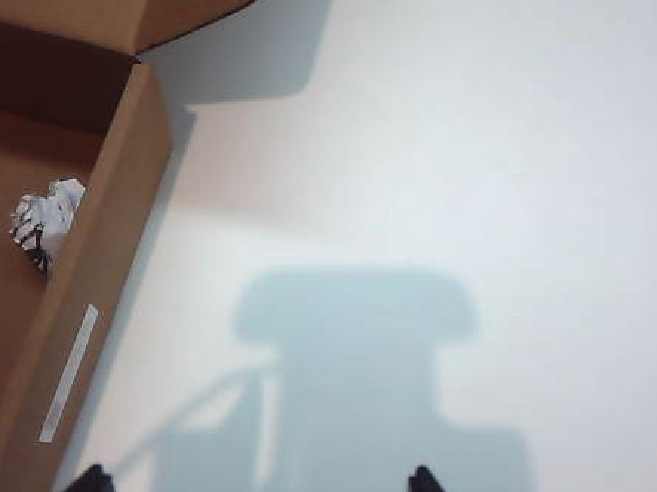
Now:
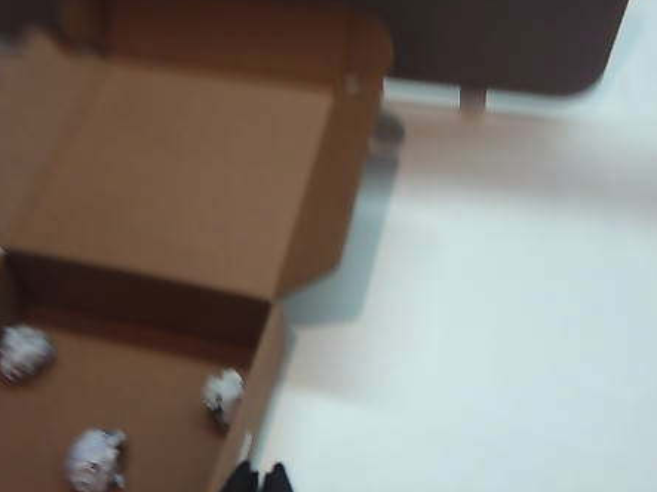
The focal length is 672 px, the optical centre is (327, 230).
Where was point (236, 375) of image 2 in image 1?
[76, 188]
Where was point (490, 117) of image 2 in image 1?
out of view
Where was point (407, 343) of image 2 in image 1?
[383, 137]
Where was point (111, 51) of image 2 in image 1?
out of view
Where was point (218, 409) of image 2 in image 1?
[36, 250]
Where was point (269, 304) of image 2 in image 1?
[130, 59]
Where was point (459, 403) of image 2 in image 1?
[464, 245]
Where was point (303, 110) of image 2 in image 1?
out of view
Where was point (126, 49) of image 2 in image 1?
out of view
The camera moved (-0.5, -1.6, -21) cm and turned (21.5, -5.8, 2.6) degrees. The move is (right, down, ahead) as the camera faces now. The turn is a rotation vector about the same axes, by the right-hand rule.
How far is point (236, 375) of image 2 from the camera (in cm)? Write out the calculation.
Same point in image 1: (76, 188)
Lens distortion: small
Without the rotation = (76, 188) rotated by (-21.5, 5.8, -2.6) degrees = (145, 455)
Shift in x = 145 - 236 = -91 px
Pixels from centre = 145 - 327 = -182 px
Depth = (focal length · move right - pixels from centre · move ahead) / shift = (672 · (-0.5) - (-182) · (-21)) / (-91) = (-336 - 3822) / (-91) = -4158 / (-91) = 45.7 cm
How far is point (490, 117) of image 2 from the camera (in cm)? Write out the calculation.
Same point in image 1: out of view, so can't triangulate
Estimated depth ≈ 62.4 cm
